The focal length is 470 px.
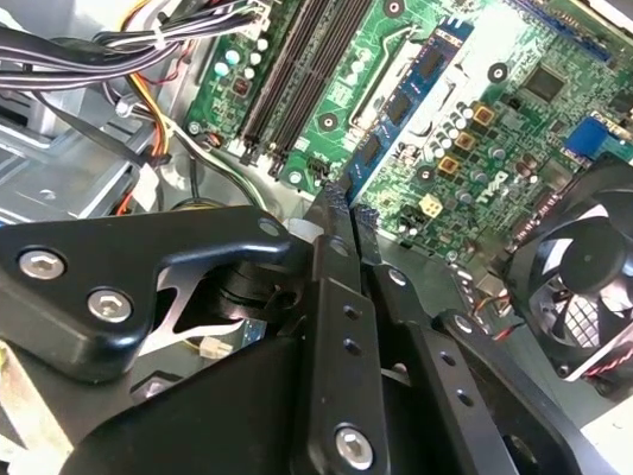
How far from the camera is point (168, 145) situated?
0.283m

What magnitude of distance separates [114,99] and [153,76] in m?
0.039

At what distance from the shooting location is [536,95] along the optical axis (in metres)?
0.292

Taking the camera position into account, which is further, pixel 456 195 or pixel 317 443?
pixel 456 195

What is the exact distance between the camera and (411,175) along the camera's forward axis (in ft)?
1.047

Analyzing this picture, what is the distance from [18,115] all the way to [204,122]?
12.1 cm

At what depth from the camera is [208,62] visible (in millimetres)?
282

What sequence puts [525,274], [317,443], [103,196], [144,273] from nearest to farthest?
[317,443]
[144,273]
[103,196]
[525,274]

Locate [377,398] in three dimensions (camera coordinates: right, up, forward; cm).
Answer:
(0.9, -2.5, 7.3)

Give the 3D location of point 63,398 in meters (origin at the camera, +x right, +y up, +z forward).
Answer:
(-0.036, -0.023, 0.066)

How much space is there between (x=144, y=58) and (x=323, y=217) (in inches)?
5.34

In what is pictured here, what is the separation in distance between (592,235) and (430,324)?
0.567 feet

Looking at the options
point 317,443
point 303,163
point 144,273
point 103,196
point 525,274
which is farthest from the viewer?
point 303,163

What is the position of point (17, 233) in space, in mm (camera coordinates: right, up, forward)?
(-49, 1, 75)

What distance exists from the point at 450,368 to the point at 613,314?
17.1 cm

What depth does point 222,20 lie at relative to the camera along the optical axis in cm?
22.2

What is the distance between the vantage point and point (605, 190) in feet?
0.831

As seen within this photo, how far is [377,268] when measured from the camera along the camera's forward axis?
12.6 cm

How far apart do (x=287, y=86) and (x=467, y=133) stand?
11.5cm

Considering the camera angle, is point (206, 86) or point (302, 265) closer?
point (302, 265)

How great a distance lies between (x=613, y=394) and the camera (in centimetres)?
21.6

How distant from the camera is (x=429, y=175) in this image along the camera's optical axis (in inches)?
12.56

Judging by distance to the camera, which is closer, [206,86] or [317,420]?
[317,420]
